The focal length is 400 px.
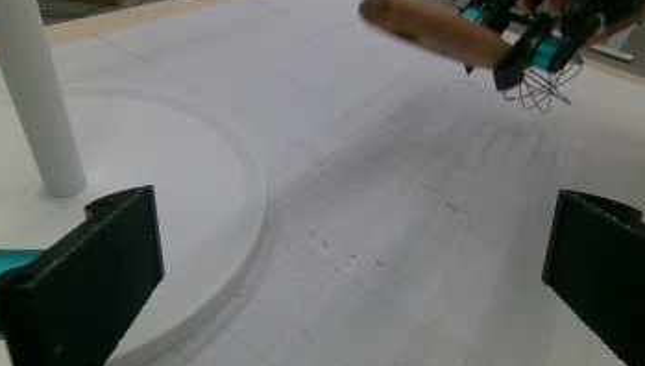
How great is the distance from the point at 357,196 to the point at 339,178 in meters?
0.020

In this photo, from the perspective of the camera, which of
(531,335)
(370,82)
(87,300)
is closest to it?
(87,300)

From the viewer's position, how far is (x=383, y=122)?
13.01 inches

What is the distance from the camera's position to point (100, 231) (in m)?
0.071

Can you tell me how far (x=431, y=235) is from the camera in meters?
0.239

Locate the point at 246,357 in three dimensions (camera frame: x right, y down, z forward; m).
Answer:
(-0.031, 0.072, 0.165)

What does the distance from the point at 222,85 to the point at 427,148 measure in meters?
0.174

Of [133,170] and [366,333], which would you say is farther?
[133,170]

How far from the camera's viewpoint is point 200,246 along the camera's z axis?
191 millimetres

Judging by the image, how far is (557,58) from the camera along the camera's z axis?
218 millimetres

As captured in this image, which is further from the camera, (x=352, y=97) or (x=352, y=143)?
(x=352, y=97)

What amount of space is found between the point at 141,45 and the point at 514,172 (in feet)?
1.117

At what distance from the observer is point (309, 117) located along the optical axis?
1.042 feet

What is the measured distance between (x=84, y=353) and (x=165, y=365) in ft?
0.340

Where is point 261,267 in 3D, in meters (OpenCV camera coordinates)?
(-0.031, 0.042, 0.201)

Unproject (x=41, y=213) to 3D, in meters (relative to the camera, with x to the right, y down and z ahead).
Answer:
(-0.136, 0.015, 0.190)

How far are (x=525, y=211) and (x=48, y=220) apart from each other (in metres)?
0.281

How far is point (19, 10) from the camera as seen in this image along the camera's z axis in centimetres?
14.4

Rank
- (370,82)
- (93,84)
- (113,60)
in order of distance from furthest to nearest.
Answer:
(370,82)
(113,60)
(93,84)

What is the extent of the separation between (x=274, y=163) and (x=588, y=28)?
0.191 m

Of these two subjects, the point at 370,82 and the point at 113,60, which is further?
the point at 370,82

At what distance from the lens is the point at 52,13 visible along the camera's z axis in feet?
6.108

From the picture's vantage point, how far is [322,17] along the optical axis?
505 millimetres
